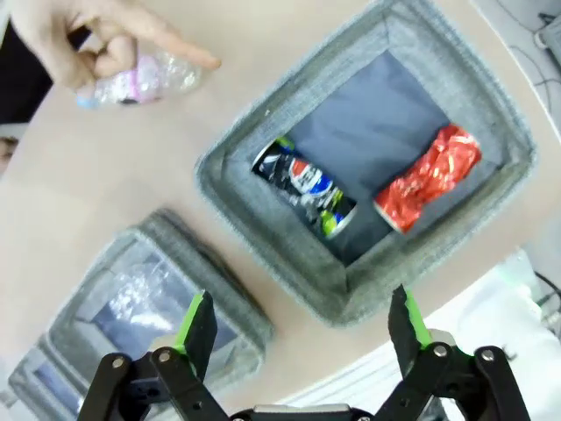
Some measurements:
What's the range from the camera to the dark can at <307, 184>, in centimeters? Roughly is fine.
31cm
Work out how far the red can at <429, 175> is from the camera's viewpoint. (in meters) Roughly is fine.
0.29m
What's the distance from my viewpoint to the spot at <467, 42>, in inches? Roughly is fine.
9in
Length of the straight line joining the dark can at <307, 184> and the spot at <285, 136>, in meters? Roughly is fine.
0.07m
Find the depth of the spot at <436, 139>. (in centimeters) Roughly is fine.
29cm
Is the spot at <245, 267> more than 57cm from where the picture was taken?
no
